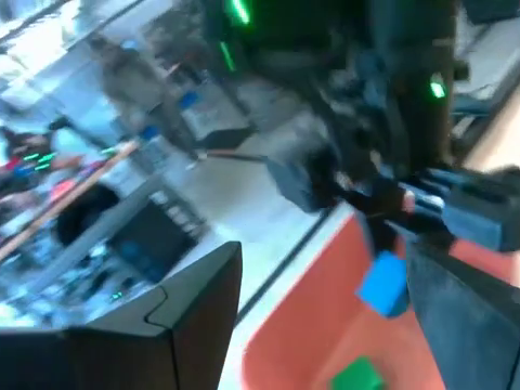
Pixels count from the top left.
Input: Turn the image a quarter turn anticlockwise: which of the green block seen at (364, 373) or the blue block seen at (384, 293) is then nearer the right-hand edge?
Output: the green block
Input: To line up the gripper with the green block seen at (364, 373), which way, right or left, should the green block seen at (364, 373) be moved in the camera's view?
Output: left
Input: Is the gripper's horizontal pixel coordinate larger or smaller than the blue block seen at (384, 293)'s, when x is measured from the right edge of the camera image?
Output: larger
